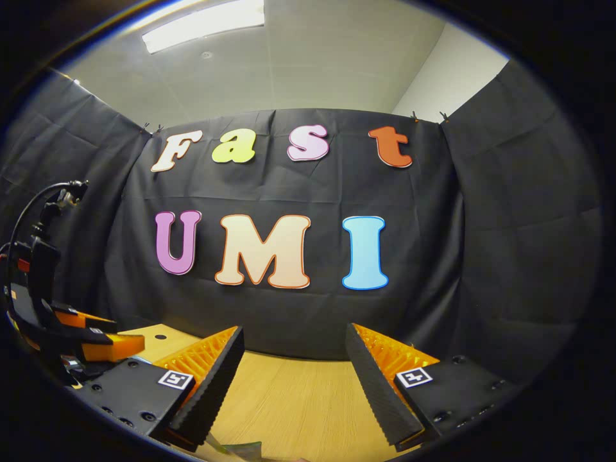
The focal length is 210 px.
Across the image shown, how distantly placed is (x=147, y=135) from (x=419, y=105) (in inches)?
88.41

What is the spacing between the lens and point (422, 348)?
2.184ft

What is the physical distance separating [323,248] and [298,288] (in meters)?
0.19

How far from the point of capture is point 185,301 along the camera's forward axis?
0.69m

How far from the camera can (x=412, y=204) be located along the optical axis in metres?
0.78

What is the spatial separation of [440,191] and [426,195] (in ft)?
0.30

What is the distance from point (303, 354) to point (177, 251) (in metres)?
0.69

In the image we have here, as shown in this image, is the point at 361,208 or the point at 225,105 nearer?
the point at 361,208

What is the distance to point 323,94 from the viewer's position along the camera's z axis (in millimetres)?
1832

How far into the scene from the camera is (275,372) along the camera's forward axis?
0.53m

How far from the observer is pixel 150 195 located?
794mm

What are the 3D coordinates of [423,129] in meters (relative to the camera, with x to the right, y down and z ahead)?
(0.660, -0.647, 0.892)

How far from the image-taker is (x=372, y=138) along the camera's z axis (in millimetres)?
873

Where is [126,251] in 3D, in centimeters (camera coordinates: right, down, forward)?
(-90.2, 10.6, 72.4)

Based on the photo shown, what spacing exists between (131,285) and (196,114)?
8.110 ft

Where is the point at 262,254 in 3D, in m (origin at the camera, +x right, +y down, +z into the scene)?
(-0.166, 0.096, 0.726)

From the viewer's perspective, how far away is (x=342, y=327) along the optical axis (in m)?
0.66

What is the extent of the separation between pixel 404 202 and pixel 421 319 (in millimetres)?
564

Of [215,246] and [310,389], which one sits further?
[215,246]

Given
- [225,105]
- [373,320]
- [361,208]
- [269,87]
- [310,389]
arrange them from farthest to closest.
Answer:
[225,105] > [269,87] > [361,208] > [373,320] > [310,389]

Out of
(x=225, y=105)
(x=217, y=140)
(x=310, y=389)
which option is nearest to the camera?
(x=310, y=389)

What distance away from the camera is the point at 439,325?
686 mm

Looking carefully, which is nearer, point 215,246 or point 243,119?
point 215,246
